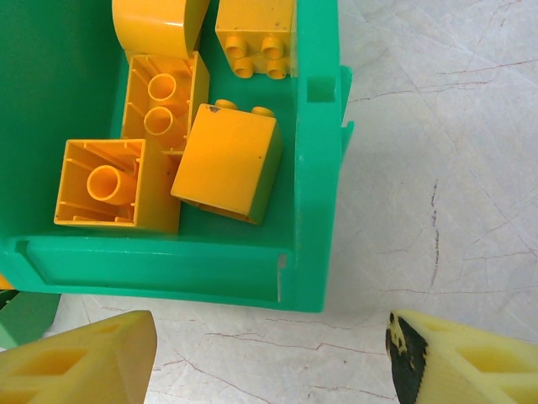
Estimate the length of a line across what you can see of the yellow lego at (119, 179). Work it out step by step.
Real span ≈ 3.2 cm
Endpoints: (116, 226), (122, 140)
Apparent span = √((122 − 116)² + (226 − 140)²) = 86 px
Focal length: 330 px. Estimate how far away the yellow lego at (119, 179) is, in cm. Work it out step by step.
Depth = focal length × real span / apparent span = 330 × 3.2 / 86 = 12.3 cm
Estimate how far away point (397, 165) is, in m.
0.148
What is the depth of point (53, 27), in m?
0.134
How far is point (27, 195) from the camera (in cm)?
12.1
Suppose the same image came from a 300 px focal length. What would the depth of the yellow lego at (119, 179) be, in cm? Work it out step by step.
Depth = focal length × real span / apparent span = 300 × 3.2 / 86 = 11.2 cm
